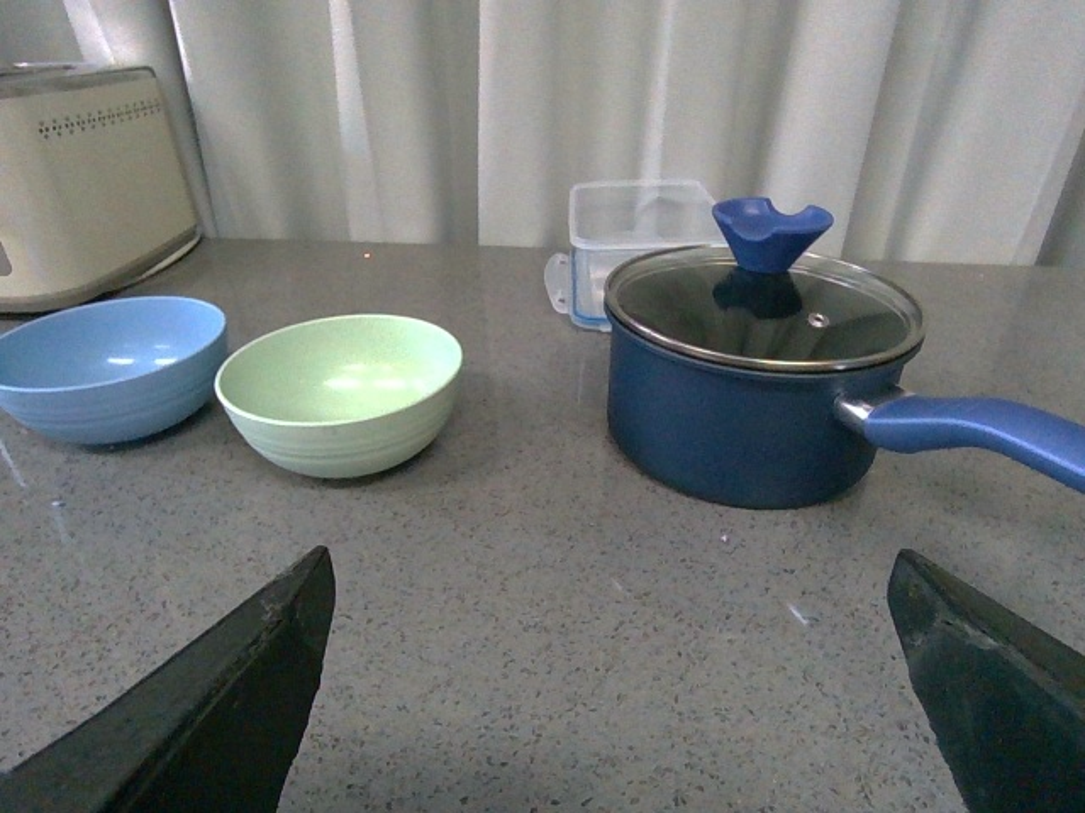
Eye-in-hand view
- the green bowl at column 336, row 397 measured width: 12 cm
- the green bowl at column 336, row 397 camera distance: 43 cm
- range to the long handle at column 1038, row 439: 24 cm
